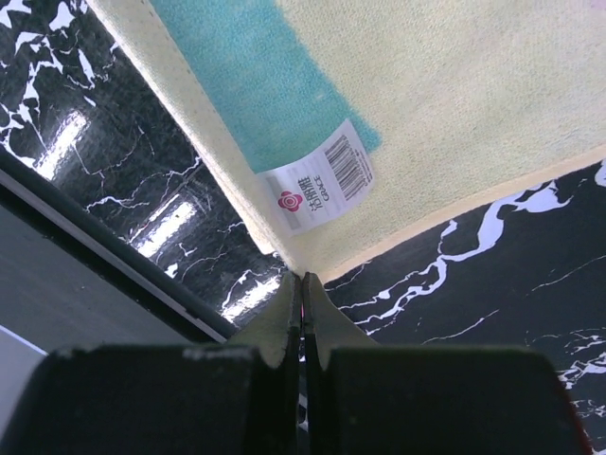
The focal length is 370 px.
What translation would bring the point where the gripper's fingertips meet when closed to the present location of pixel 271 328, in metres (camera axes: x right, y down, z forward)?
(-0.007, 0.004, -0.061)

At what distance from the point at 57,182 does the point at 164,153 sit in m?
0.074

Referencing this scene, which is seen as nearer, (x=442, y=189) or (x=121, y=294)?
(x=442, y=189)

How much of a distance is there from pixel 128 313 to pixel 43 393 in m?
0.262

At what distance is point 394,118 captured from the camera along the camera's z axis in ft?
0.507

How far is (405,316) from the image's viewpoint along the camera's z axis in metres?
0.234

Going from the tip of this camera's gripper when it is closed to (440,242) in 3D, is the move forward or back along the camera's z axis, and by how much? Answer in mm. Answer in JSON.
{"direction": "forward", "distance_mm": 50}

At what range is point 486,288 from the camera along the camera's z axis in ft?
0.698

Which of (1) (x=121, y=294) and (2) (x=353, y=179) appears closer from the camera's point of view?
(2) (x=353, y=179)

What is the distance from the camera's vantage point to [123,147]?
19.3 centimetres

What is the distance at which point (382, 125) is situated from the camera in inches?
6.16

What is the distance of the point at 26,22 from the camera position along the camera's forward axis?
16.4 cm

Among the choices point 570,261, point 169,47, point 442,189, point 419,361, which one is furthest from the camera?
point 570,261

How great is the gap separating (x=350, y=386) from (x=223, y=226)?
189 mm

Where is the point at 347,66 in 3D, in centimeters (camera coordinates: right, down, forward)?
(1.6, -6.5, 14.5)

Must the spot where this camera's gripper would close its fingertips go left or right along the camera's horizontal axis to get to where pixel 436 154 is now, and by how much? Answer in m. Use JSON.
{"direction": "right", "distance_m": 0.058}

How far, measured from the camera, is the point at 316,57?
14.4cm

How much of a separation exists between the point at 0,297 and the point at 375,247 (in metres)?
0.281

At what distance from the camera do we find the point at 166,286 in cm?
24.9

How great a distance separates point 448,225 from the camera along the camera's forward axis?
0.634 ft

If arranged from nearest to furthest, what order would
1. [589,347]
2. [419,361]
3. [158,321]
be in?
[419,361]
[589,347]
[158,321]

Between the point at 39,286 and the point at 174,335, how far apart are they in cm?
10.1

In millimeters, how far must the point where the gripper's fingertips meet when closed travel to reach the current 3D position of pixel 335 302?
93

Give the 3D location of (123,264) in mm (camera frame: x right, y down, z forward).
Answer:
(-121, 22, 243)

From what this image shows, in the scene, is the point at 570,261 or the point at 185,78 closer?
the point at 185,78

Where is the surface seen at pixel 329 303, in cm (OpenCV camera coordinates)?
(0.7, 2.1, 10.7)

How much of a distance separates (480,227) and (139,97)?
0.596ft
